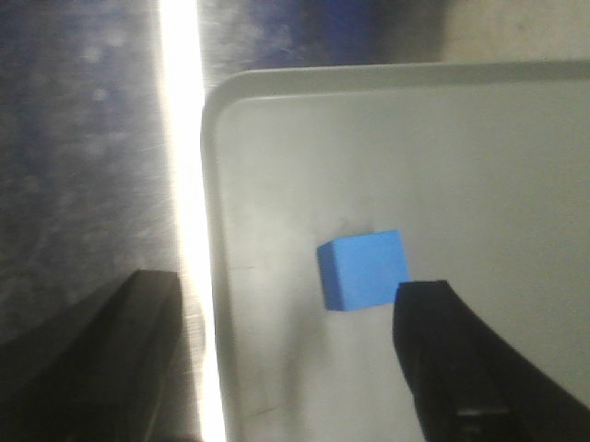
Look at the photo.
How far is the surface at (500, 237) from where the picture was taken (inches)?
11.3 inches
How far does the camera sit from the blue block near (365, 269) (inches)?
8.9 inches
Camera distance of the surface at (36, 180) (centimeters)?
24.5 centimeters
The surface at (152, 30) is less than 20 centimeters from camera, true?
No
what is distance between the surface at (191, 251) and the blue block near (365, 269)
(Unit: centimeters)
9.5 centimeters
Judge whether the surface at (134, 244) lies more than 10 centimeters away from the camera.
Yes
